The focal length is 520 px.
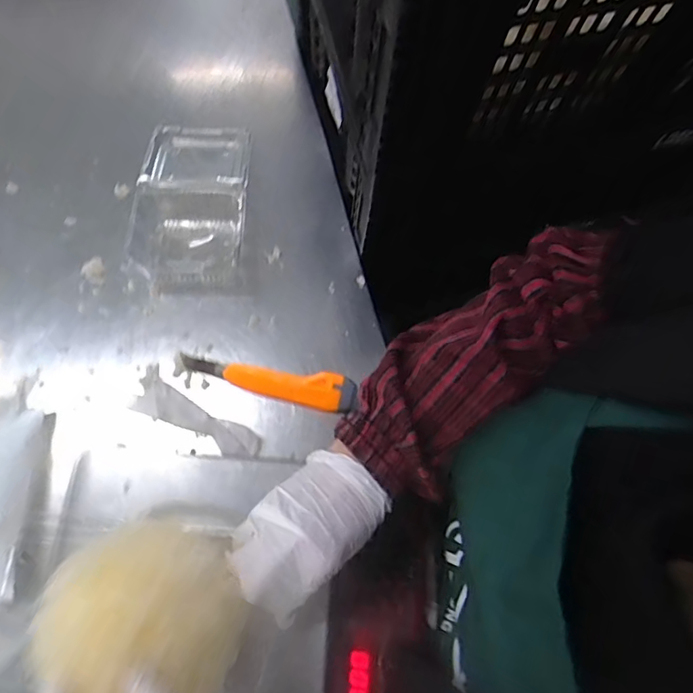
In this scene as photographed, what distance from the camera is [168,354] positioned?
581mm

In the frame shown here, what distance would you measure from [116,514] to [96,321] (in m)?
0.255

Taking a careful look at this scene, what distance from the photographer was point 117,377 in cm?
57.4

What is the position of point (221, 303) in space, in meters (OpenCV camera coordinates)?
(-0.148, -0.052, 0.599)

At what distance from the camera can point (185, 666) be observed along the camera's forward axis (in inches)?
12.13

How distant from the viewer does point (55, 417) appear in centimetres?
55.0

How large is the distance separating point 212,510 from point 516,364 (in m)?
0.265

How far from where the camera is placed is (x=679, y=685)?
19.9 centimetres

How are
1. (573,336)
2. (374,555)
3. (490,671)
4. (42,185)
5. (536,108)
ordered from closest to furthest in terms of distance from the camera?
(490,671) → (573,336) → (536,108) → (374,555) → (42,185)

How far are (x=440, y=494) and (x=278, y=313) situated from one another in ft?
1.024

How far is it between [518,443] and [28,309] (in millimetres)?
568

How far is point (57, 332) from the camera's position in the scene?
584 mm

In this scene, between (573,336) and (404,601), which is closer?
(573,336)

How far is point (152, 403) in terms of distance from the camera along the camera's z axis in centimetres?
55.6

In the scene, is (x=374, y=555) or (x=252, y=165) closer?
(x=374, y=555)

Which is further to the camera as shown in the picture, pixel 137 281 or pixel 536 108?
pixel 137 281

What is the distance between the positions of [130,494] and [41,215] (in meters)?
0.420

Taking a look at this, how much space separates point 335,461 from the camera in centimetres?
38.0

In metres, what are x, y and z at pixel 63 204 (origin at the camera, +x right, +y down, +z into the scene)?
(-0.376, -0.189, 0.653)

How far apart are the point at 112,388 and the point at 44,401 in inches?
2.77

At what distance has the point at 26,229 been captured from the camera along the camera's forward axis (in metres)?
0.633

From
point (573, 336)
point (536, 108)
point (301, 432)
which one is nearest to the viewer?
point (573, 336)

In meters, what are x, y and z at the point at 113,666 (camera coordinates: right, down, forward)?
(-0.125, 0.169, 0.286)
